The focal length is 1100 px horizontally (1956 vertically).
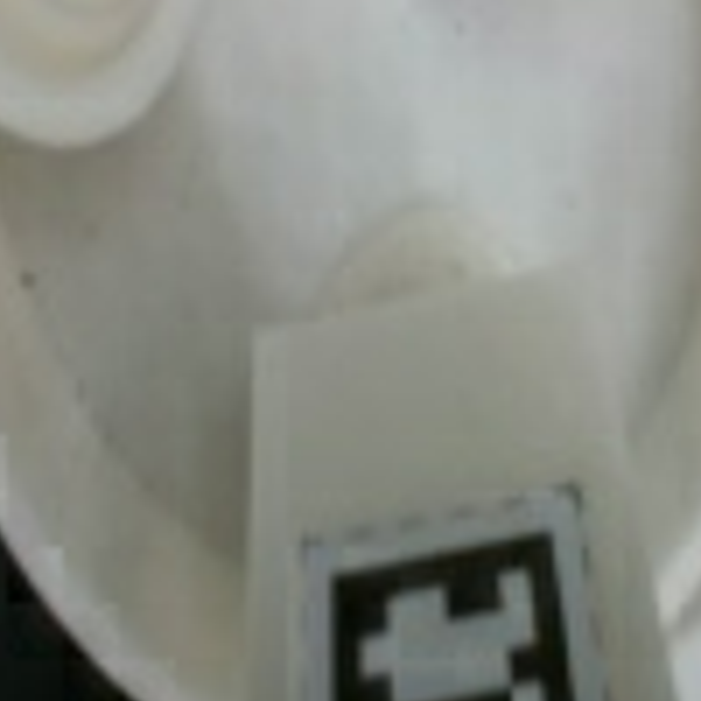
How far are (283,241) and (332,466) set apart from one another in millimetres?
35

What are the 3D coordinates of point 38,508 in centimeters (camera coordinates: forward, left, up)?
(12.1, 3.3, -1.0)

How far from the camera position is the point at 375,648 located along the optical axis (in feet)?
0.30

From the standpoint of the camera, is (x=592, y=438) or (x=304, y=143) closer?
(x=592, y=438)

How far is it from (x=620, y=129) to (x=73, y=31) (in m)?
0.06

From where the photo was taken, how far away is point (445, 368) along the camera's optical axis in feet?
0.35

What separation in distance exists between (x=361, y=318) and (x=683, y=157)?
0.145 feet

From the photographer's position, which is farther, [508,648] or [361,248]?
[361,248]

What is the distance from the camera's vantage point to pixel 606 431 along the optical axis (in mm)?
100

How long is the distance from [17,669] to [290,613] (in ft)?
0.25

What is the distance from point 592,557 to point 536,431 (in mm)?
11

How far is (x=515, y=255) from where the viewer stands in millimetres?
134

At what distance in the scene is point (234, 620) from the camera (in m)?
0.14

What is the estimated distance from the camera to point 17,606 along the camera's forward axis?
0.15 meters

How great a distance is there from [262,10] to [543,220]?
3.6 cm

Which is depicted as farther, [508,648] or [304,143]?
[304,143]

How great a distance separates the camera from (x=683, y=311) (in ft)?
0.44

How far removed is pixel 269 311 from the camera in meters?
0.14

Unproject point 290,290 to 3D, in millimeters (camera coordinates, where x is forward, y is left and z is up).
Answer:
(136, 7, 4)

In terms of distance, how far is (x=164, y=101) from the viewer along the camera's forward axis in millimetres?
132

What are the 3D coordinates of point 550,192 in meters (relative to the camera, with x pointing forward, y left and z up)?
(0.133, -0.024, 0.011)
